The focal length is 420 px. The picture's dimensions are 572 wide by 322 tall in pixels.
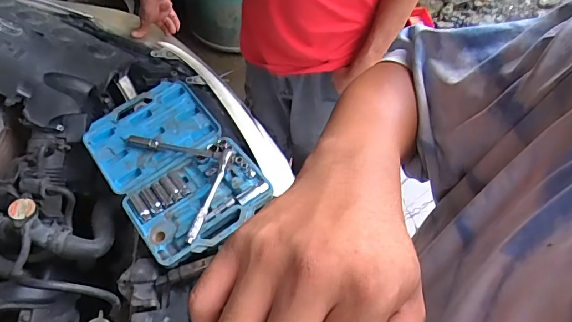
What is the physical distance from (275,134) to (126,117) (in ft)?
1.341

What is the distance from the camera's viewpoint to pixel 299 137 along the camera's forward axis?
1.137 m

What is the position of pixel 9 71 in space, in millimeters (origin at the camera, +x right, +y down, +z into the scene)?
(-523, -169, 796)

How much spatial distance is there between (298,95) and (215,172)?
0.313m

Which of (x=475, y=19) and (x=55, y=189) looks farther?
(x=475, y=19)

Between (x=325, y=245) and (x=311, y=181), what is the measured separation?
0.053 metres

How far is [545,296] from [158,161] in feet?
2.425

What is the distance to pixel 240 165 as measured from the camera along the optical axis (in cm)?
81.7

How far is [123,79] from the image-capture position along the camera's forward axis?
1014 mm

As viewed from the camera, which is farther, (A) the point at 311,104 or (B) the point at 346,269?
(A) the point at 311,104

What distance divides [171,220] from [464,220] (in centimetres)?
58.2

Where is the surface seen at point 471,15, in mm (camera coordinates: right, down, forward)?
(1034, -808, 2350)

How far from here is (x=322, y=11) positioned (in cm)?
82.4

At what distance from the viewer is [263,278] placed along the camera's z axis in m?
0.182

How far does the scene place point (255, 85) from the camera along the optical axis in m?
1.054

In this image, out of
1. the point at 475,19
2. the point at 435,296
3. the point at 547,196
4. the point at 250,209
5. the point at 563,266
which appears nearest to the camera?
the point at 563,266

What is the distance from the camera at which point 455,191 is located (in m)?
0.338

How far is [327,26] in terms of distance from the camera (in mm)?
839

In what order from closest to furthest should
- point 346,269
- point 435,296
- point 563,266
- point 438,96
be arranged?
point 346,269 → point 563,266 → point 435,296 → point 438,96

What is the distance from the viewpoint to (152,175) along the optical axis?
0.821 m

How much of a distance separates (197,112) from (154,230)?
27.4 cm

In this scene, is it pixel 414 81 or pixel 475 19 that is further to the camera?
pixel 475 19

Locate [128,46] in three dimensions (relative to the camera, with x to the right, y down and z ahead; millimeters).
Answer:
(-374, -272, 1000)
